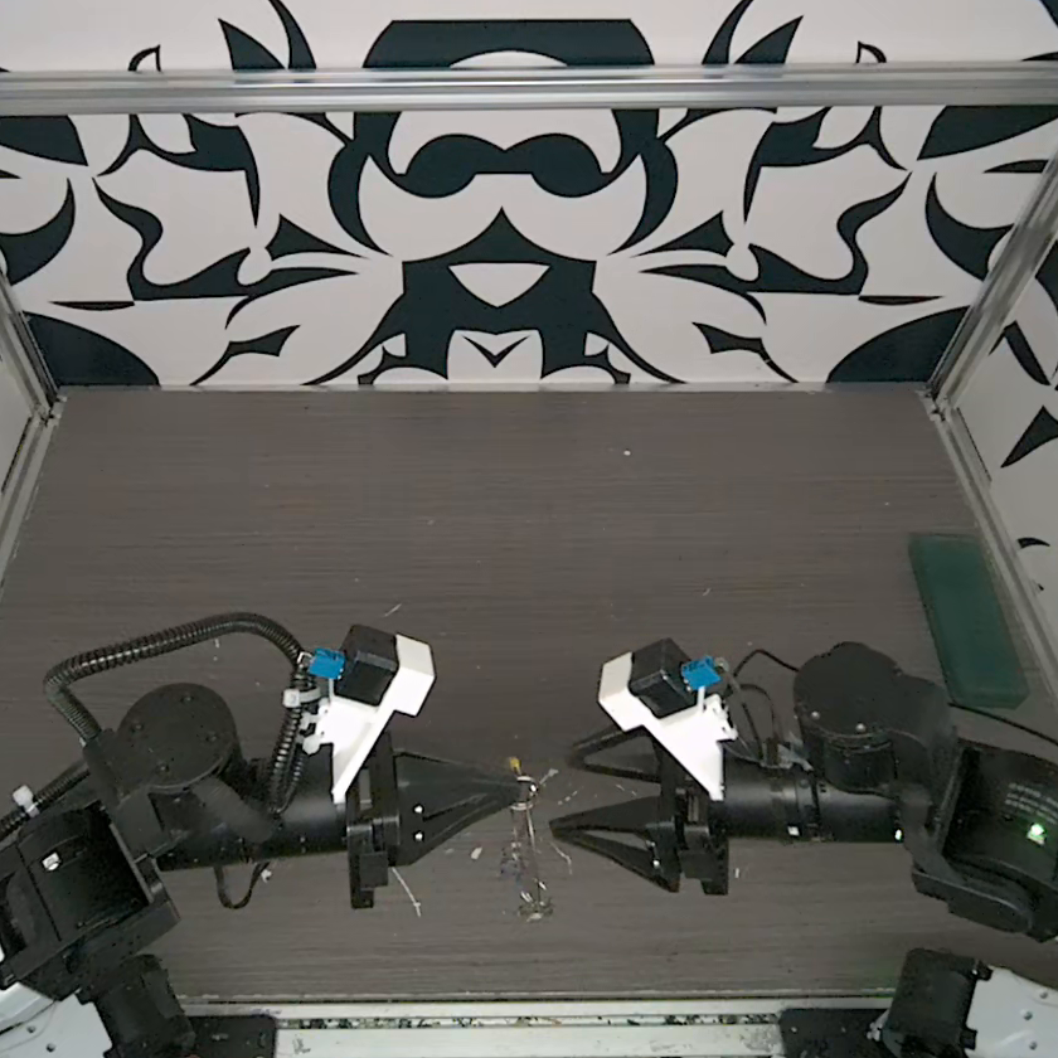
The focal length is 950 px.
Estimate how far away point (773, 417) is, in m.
1.254
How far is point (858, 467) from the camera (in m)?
1.190
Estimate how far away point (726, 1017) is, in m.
0.788
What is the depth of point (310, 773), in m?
0.529
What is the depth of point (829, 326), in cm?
120.9
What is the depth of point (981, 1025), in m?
0.635
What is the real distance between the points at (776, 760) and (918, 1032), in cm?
28.5
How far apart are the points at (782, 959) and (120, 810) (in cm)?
62.2
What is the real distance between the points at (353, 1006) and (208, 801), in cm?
43.5
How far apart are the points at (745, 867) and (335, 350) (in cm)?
76.0
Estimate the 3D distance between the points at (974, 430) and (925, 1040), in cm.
83.2
